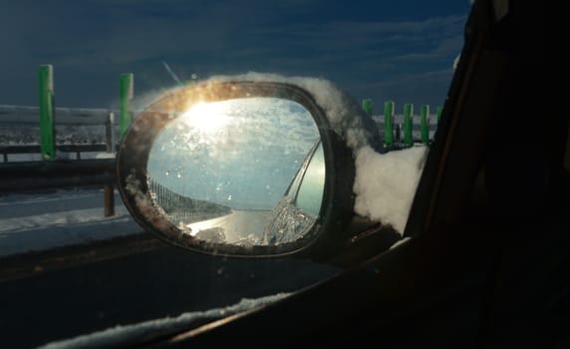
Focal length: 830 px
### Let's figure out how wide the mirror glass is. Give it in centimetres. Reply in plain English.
Looks like 17.0 centimetres.

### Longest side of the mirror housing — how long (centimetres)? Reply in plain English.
I'd say 20.4 centimetres.

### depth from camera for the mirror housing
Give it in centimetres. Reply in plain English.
Approximately 60.9 centimetres.

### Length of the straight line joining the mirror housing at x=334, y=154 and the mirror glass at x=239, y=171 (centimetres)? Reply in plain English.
Estimated: 23.3 centimetres.

